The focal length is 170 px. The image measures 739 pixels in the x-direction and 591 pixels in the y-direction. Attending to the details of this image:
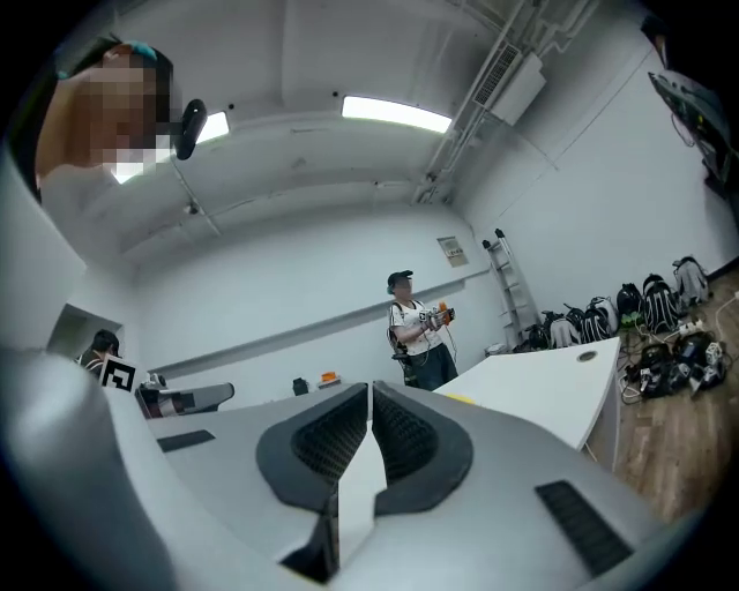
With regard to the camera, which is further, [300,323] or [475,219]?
[475,219]

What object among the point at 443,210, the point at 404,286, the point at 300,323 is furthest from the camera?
the point at 443,210

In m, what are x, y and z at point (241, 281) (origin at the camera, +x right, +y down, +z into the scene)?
(-1.617, -0.184, 1.915)

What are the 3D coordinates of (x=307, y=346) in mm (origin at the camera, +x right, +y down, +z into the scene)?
(-721, 598, 1921)

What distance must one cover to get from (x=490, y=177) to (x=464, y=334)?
2.637 meters

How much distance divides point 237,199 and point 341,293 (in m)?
1.855

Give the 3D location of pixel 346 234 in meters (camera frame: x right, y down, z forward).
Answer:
(-0.328, -0.874, 2.417)

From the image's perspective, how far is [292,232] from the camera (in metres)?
2.269

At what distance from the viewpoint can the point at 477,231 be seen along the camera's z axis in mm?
2882

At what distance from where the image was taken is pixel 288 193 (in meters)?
1.953

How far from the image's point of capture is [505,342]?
7.868 feet

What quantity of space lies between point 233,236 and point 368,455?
2.900 metres

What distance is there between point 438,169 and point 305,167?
6.751 feet

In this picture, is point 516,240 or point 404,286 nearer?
point 404,286

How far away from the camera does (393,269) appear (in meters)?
2.367

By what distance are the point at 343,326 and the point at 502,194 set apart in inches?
125.85

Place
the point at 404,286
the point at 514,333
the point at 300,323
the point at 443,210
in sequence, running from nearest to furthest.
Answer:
the point at 404,286, the point at 300,323, the point at 514,333, the point at 443,210

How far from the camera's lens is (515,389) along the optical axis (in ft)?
1.432

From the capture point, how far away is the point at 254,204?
77.59 inches

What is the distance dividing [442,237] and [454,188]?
1.203 meters

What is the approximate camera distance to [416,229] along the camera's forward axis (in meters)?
2.725

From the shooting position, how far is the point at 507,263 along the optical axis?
2446 millimetres

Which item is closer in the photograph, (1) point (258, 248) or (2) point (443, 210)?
(1) point (258, 248)
